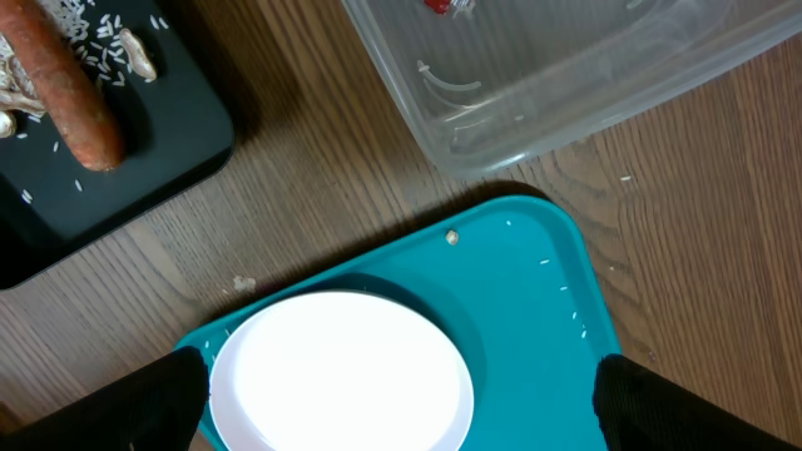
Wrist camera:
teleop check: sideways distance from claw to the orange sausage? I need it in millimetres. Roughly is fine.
left 173
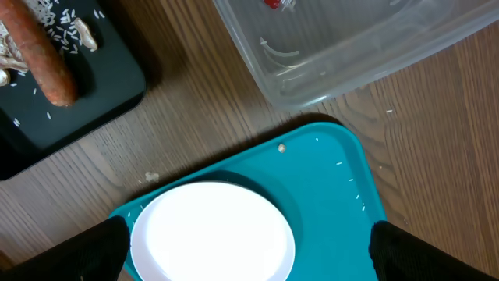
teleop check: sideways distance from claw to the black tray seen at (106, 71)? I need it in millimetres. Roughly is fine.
left 138
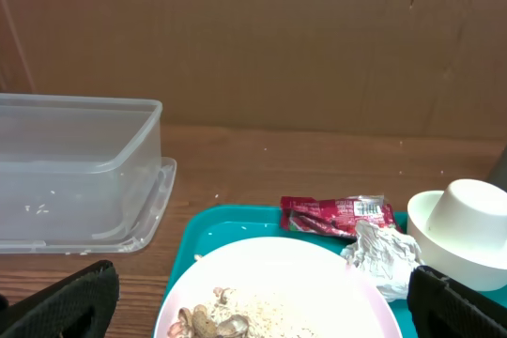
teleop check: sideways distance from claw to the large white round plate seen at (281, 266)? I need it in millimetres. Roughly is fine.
right 16
